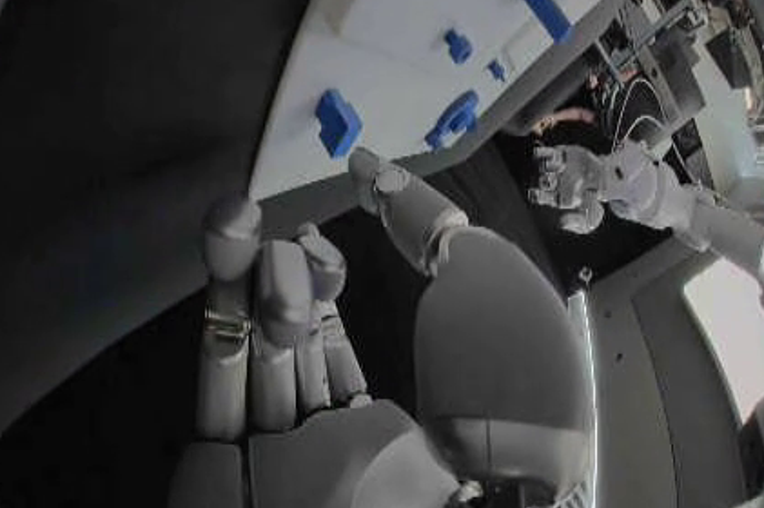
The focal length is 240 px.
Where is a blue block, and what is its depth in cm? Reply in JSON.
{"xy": [342, 126], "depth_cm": 11.6}
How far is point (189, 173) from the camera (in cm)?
10.2
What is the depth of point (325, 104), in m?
0.119
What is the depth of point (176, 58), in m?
0.058
